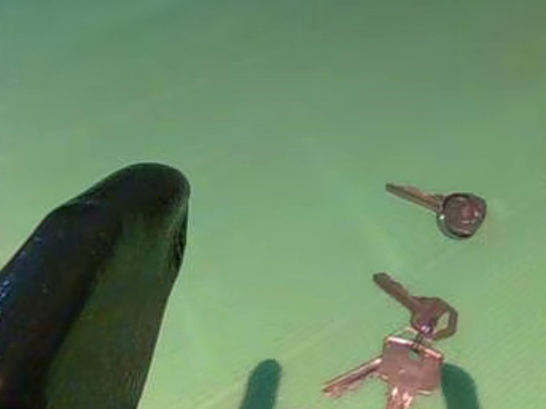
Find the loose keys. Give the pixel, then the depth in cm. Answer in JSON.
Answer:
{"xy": [398, 363], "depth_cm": 28.5}

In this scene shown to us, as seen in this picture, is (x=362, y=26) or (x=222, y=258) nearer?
(x=222, y=258)

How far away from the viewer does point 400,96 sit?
0.388 metres

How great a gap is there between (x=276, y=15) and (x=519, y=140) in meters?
0.191

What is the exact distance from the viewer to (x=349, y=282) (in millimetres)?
311

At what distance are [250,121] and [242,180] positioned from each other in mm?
46

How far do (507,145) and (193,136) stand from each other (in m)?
0.182

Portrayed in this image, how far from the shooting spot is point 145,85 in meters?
0.407

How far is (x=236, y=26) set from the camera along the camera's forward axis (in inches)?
17.34

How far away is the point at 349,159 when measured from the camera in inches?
14.13

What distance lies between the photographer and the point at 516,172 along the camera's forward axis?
0.347 m

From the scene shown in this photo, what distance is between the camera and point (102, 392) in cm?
7.6

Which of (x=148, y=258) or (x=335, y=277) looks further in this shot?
(x=335, y=277)

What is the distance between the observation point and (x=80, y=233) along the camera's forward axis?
0.075 m

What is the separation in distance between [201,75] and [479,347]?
0.236 meters

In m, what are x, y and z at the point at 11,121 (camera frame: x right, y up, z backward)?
(-0.152, 0.049, -0.392)

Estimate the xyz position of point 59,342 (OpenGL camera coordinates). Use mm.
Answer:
(-20, -13, -65)

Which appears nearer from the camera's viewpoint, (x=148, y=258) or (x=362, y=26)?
(x=148, y=258)
